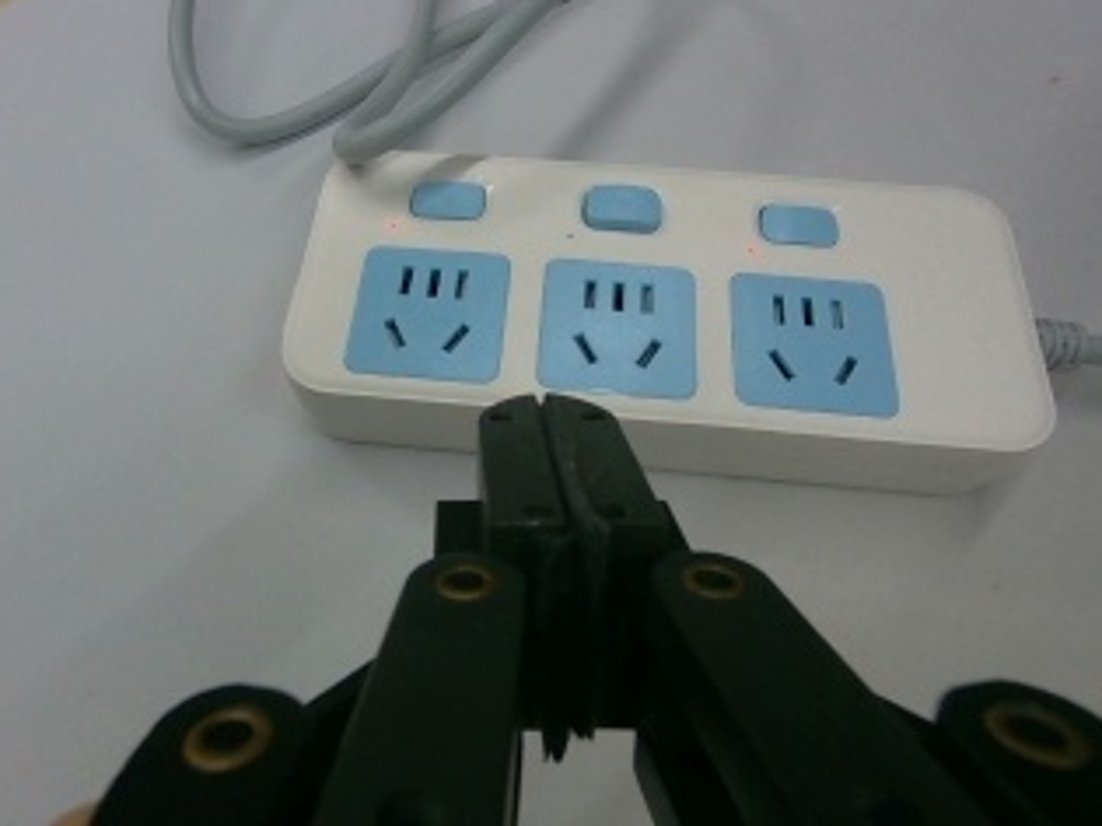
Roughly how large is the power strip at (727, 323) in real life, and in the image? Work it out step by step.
True span: about 16.7 cm
Edge pixels: (295, 287), (1038, 349)
Span in pixels = sqrt((1038 - 295)^2 + (349 - 287)^2) = 746 px
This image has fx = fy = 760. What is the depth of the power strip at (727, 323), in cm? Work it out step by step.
Distance = focal length * true span / span in pixels = 760 * 16.7 / 746 = 17.0 cm
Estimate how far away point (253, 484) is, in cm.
18.7
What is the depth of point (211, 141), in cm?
23.7
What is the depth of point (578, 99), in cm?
24.5
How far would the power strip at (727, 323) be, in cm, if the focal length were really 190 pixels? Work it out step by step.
Distance = focal length * true span / span in pixels = 190 * 16.7 / 746 = 4.3 cm
